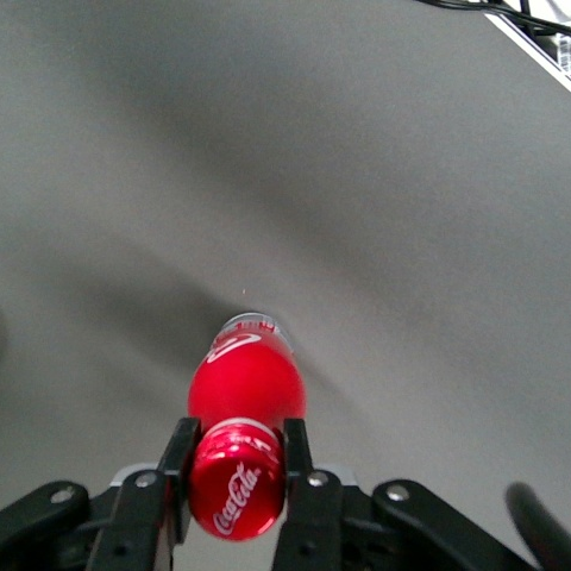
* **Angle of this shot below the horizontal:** 84 deg
